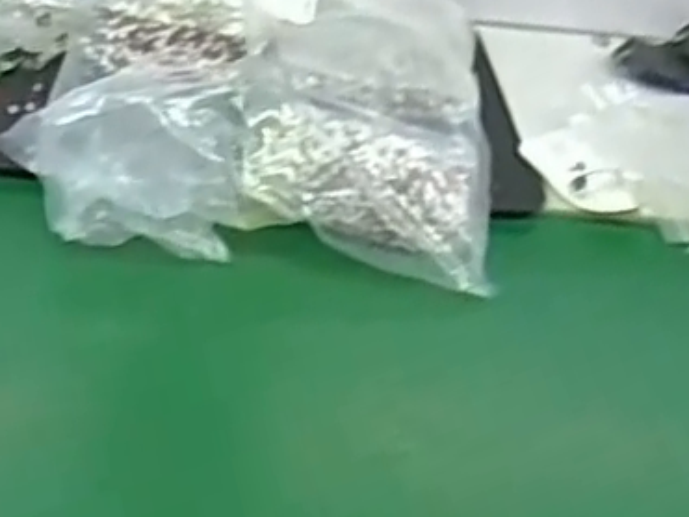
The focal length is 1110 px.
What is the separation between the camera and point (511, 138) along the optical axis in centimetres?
87.1

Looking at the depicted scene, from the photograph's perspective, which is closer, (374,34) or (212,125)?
(212,125)

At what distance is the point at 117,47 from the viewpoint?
82.6 cm

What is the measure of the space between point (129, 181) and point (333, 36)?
0.600ft

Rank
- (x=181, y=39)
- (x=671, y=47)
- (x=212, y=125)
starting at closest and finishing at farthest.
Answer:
(x=212, y=125)
(x=181, y=39)
(x=671, y=47)

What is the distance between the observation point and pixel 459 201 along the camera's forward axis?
722mm

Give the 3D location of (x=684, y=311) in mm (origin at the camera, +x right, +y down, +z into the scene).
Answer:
(239, 37, 819)

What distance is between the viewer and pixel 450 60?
83.5 cm

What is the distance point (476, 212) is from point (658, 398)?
9.27 inches

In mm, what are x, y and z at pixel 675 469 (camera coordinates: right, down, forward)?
(248, 159, 874)

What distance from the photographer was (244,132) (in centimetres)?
67.1

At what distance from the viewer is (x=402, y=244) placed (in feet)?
2.303

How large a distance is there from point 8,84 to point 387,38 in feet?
0.967

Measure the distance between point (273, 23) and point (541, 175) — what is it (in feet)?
0.725

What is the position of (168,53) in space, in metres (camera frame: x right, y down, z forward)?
(-0.133, -0.155, 0.832)

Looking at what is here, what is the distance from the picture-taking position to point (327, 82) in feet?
2.494

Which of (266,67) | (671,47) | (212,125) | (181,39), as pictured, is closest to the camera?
(212,125)

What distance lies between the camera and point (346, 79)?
75.7cm

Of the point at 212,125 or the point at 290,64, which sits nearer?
the point at 212,125

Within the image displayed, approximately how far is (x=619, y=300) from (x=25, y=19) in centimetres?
51.7

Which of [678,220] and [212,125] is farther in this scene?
[678,220]

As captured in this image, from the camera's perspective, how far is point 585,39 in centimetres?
103.0

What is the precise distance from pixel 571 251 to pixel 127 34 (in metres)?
0.364
